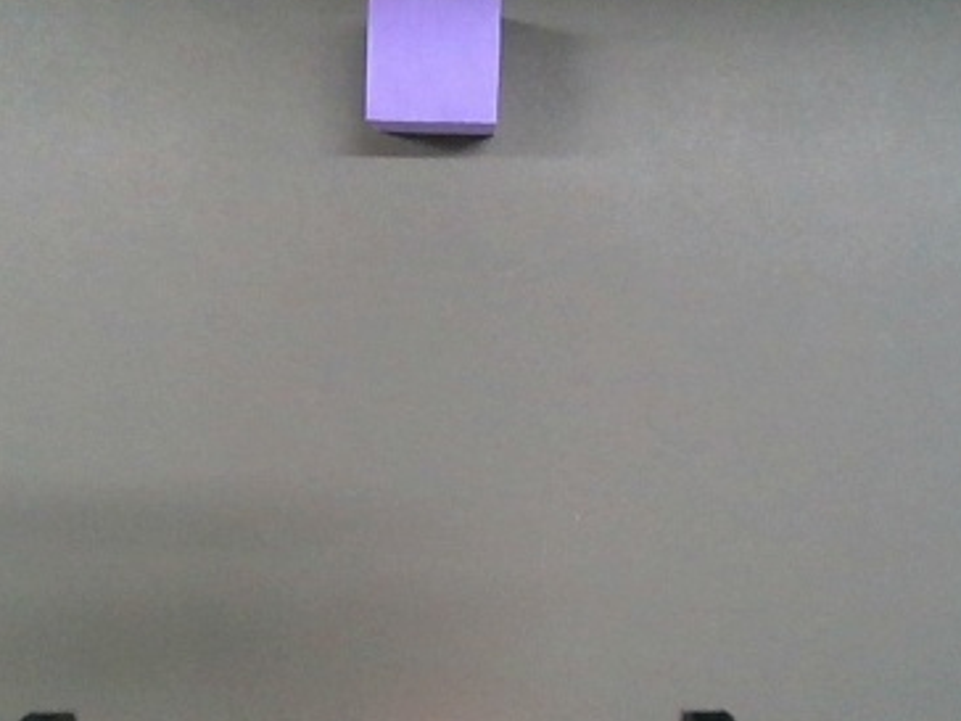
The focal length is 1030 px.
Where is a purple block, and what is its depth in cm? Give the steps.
Location: (434, 38)
Endpoints: (369, 59), (498, 63)
Span in pixels = √((498 − 369)² + (63 − 59)²) = 129 px
Physical span ≈ 5.9 cm
Depth = focal length × physical span / span in pixels = 1030 × 5.9 / 129 = 47.1 cm
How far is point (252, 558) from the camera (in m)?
0.57
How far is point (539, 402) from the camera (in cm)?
54.7
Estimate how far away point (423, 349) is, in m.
0.55
